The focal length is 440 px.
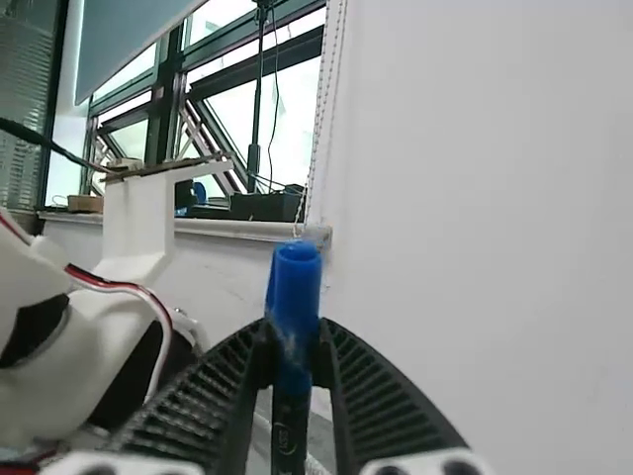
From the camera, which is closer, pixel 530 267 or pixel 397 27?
pixel 530 267

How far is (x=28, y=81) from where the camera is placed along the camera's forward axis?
1.909 metres

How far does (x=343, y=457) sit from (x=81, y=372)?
78 millimetres

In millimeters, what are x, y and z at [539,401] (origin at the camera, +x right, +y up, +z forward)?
(208, -159, 436)

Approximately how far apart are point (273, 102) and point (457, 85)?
539 mm

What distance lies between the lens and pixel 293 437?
12.9 centimetres

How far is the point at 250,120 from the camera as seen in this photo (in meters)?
1.070

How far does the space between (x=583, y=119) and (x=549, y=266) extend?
0.143m

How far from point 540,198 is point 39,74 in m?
2.183

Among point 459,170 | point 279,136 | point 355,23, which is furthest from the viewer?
point 279,136

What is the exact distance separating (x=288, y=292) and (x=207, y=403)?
36 mm

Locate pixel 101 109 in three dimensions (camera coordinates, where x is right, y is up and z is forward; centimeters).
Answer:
(-90.0, 51.7, 179.7)

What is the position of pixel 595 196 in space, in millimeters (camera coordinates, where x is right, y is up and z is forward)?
(248, 38, 412)

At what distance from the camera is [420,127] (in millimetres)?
551

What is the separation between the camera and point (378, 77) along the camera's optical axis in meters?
0.609

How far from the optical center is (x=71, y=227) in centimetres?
143.7

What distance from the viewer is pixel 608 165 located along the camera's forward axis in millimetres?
406

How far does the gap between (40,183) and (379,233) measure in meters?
1.893

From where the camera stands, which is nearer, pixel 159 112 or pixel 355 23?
pixel 355 23

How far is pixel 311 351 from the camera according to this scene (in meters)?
0.123

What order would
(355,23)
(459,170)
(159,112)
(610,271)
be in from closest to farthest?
1. (610,271)
2. (459,170)
3. (355,23)
4. (159,112)

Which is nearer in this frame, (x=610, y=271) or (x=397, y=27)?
(x=610, y=271)

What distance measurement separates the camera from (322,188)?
663mm
